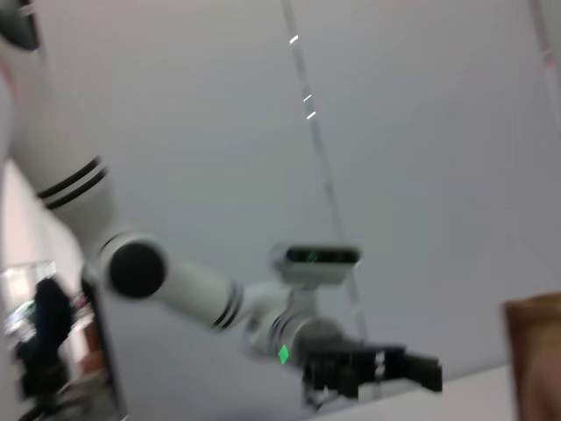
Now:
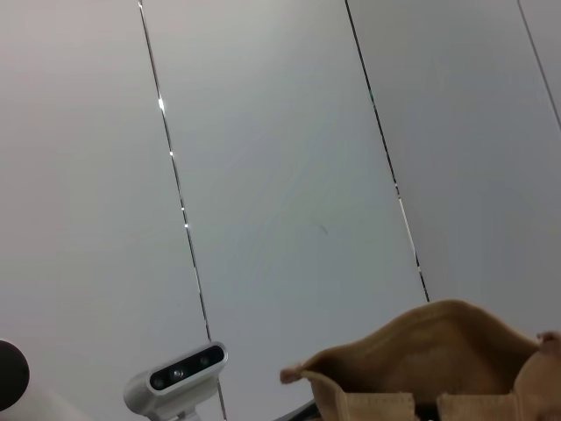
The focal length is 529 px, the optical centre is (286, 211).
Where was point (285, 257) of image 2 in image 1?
[415, 143]
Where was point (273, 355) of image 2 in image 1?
[403, 242]
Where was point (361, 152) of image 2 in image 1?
[505, 19]
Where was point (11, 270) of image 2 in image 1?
[156, 162]
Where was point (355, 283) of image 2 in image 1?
[493, 169]
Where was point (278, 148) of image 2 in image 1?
[408, 23]
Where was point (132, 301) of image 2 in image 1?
[265, 190]
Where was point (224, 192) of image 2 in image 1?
[350, 76]
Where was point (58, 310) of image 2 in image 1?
[199, 198]
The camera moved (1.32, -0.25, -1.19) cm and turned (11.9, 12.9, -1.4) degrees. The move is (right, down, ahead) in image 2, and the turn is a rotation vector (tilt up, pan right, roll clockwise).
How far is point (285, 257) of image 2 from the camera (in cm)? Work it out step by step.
Match in image 1: (415, 143)
Lens distortion: small
With the camera's turn undone = (415, 143) rotated by (-11.9, -12.9, 1.4) degrees = (293, 256)
Disparity in x = 293 - 285 = 8 px, too small to triangulate
Depth by eye ~ 95.0 cm
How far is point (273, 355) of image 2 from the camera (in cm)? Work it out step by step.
Match in image 1: (403, 242)
Lens distortion: small
With the camera's turn undone = (403, 242) rotated by (-11.9, -12.9, 1.4) degrees = (281, 355)
Disparity in x = 281 - 273 = 8 px, too small to triangulate
Depth by eye ~ 90.4 cm
